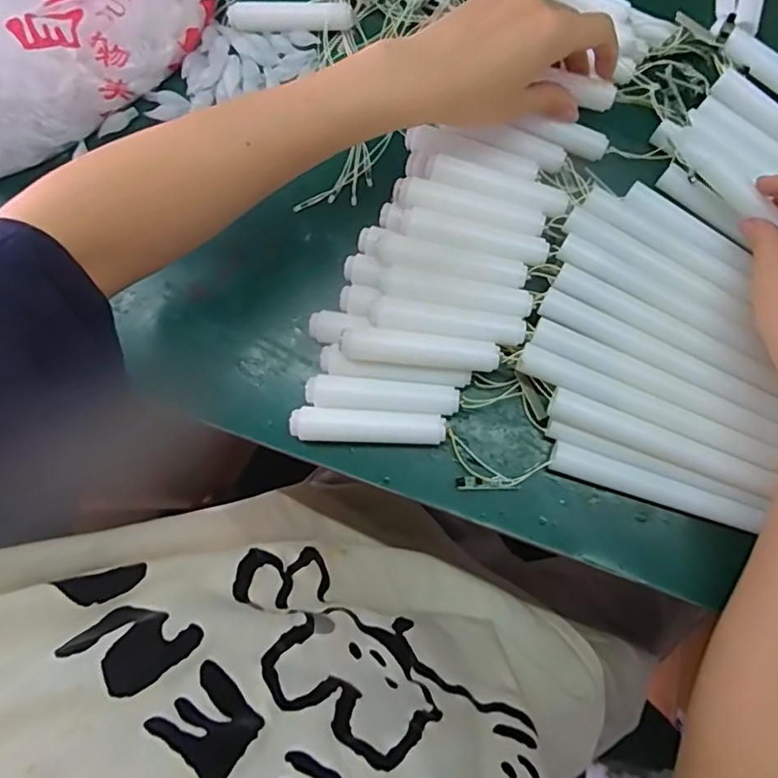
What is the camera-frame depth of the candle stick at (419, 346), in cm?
32.6
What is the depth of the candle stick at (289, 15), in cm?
41.9
